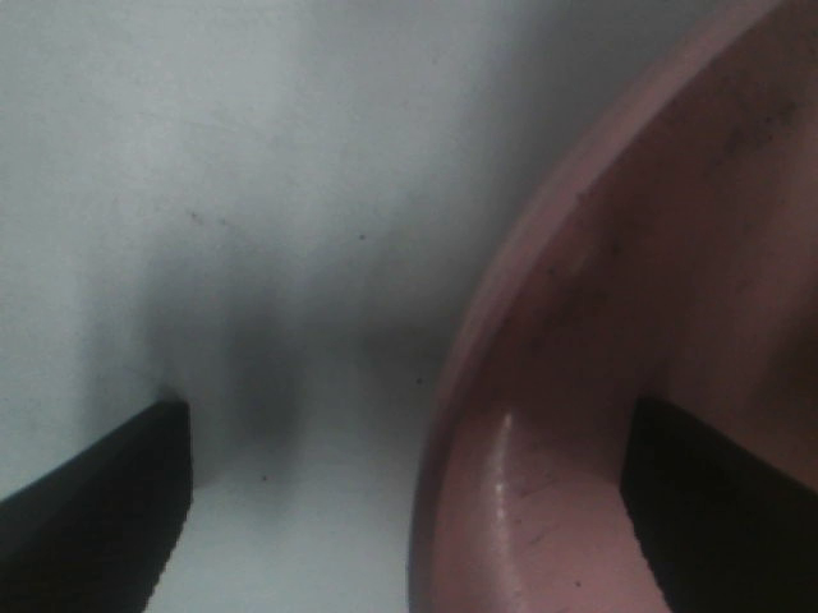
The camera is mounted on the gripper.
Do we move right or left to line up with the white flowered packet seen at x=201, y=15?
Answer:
white flowered packet not found
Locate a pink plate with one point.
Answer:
x=615, y=254
